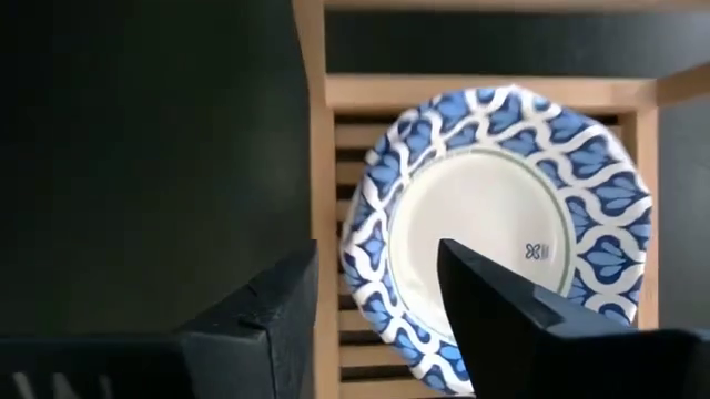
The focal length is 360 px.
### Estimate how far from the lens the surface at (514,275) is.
0.081 m

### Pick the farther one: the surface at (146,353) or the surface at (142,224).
The surface at (142,224)

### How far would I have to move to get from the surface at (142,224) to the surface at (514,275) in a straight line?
0.255 m

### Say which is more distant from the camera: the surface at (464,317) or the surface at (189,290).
The surface at (189,290)

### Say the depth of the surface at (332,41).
0.264 m

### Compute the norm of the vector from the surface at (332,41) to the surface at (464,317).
0.231 m

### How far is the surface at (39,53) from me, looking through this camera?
0.250 m

